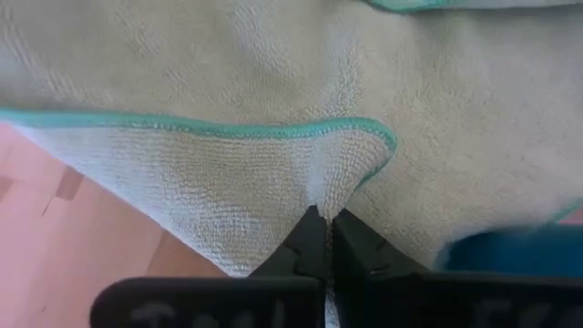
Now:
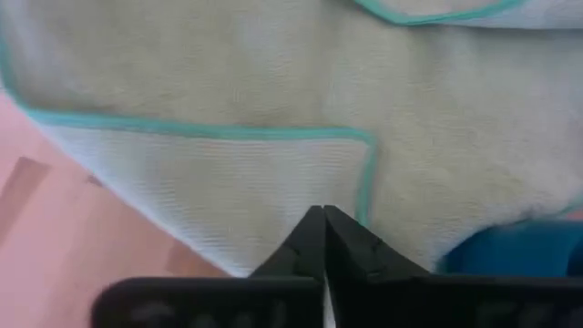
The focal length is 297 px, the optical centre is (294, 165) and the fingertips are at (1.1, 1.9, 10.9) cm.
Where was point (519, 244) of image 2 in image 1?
[534, 247]
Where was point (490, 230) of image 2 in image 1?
[499, 231]
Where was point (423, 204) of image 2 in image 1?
[428, 203]
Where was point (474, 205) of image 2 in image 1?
[481, 202]
